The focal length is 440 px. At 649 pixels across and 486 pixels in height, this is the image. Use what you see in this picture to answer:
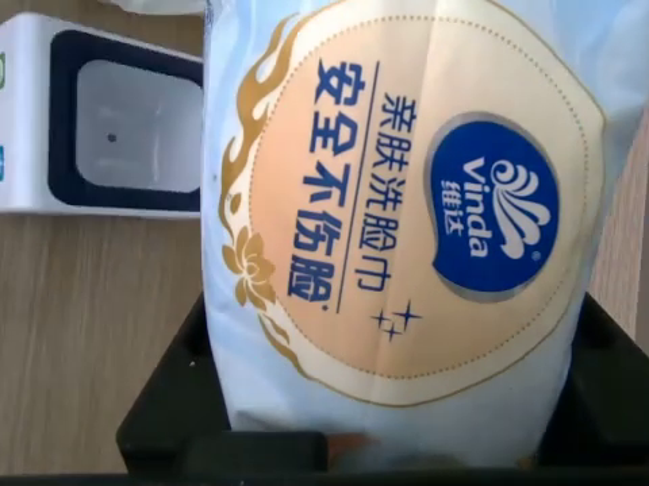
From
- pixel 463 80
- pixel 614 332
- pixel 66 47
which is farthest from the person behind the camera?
pixel 66 47

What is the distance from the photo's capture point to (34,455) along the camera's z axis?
0.888ft

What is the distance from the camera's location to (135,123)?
229 mm

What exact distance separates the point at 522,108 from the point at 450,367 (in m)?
0.04

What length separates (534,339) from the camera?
0.07m

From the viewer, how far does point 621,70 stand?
62 millimetres

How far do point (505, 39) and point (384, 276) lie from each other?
37 mm

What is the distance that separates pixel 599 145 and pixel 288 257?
0.05 metres

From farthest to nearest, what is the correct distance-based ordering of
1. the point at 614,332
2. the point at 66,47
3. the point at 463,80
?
the point at 66,47, the point at 614,332, the point at 463,80

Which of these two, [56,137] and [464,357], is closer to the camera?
[464,357]

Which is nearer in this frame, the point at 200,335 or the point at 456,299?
the point at 456,299

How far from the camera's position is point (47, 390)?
272 millimetres

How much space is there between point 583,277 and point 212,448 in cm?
6.3

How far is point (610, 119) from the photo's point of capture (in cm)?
6.3

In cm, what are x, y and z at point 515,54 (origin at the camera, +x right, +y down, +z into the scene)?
(2.6, -2.6, 6.0)

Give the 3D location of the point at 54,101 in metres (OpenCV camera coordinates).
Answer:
(-0.123, -0.064, 0.205)

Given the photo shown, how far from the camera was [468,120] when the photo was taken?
6.1 cm

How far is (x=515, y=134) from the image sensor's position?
6.1 centimetres

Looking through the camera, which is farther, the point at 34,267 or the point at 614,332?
the point at 34,267

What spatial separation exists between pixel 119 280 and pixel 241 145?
26.3 cm

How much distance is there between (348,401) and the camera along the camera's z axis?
6.8cm

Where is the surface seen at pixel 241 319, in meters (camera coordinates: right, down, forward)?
(-0.013, 0.012, 0.071)

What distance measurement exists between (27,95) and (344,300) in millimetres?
199
